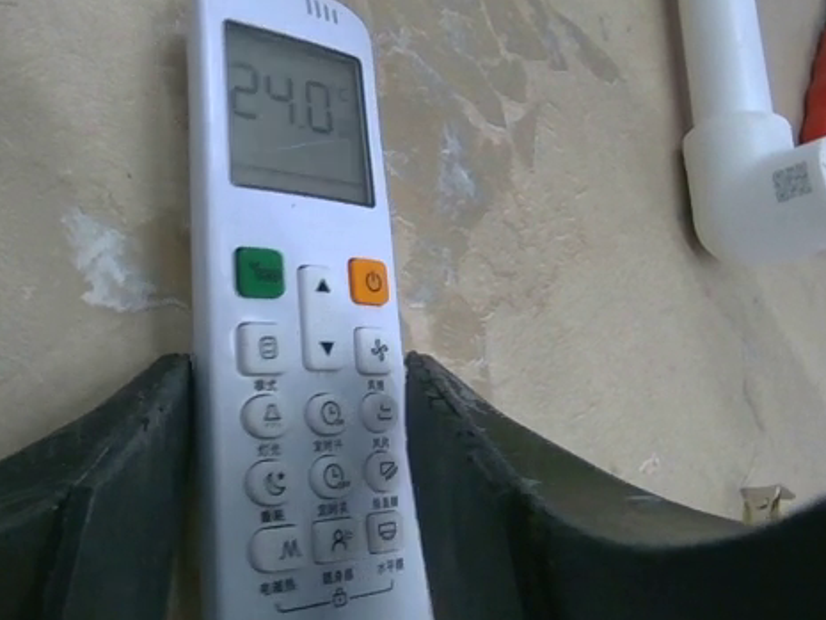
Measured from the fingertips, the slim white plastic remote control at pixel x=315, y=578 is 3.6 centimetres away.
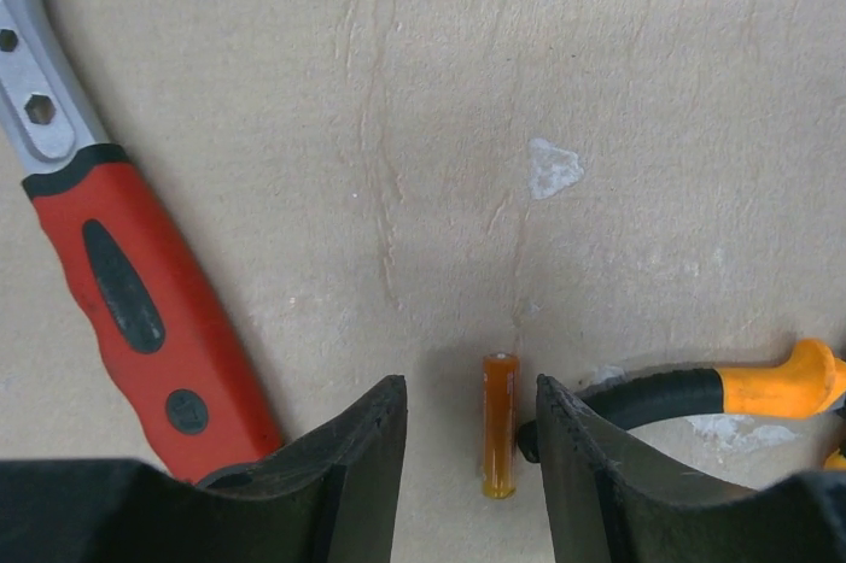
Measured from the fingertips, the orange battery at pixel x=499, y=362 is 1.2 centimetres away.
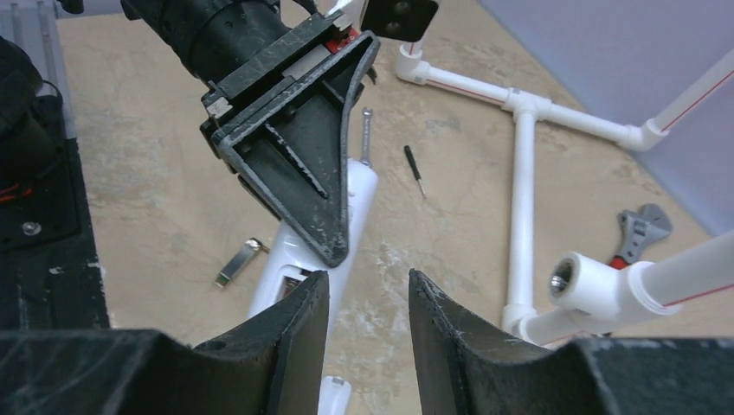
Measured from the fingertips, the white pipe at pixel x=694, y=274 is 17.3 centimetres away.
